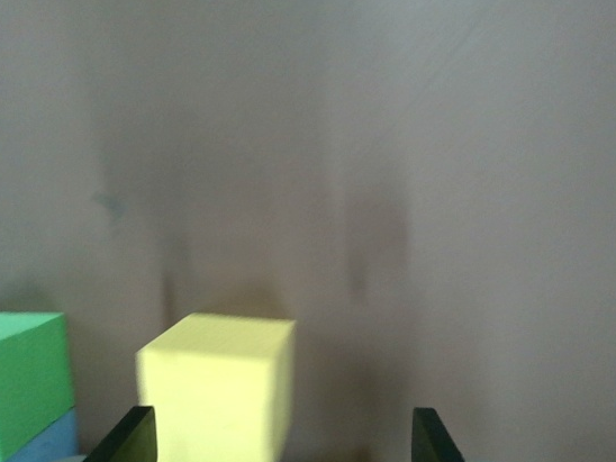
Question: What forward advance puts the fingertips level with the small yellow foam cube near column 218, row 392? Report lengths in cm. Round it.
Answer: 3 centimeters

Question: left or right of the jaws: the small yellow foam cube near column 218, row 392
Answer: Left

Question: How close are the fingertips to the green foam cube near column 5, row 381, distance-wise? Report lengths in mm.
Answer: 148 millimeters

